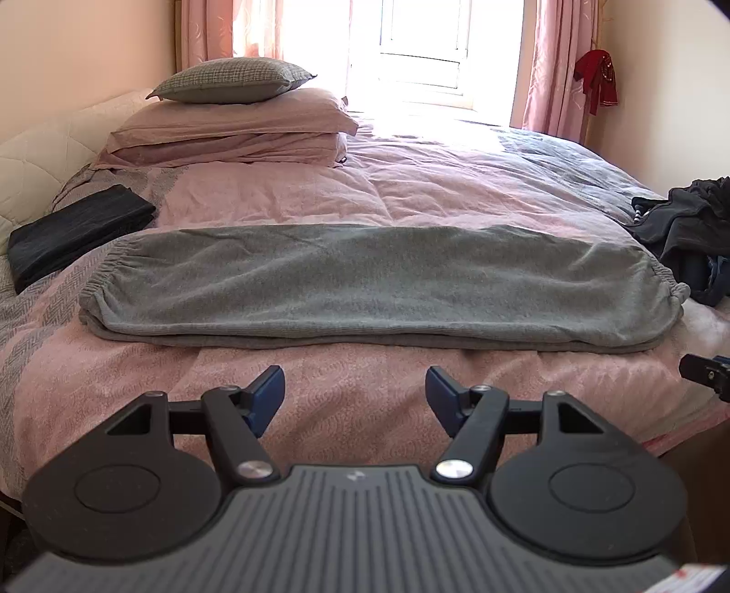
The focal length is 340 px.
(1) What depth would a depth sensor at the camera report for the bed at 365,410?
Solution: approximately 27 cm
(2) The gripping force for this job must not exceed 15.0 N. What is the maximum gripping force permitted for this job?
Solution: 15.0 N
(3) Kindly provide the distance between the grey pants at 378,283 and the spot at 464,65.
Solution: approximately 296 cm
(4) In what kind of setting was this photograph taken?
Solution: The setting is a bedroom with a window.
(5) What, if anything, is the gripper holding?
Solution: Nothing
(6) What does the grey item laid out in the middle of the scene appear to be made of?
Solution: Soft fabric
